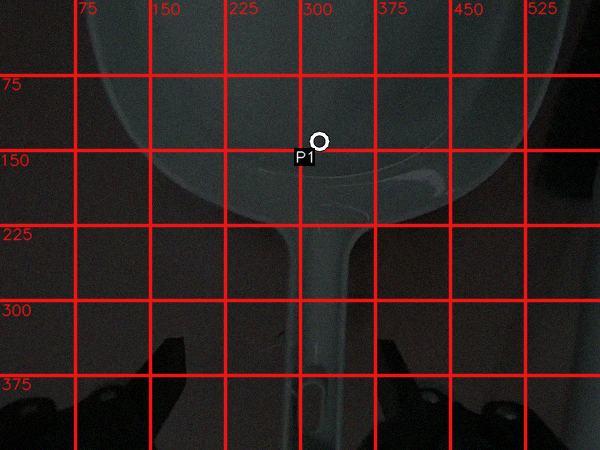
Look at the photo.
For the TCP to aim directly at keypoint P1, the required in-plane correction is 0.017 m to the right and 0.095 m up.
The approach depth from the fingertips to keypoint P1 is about 0.073 m.
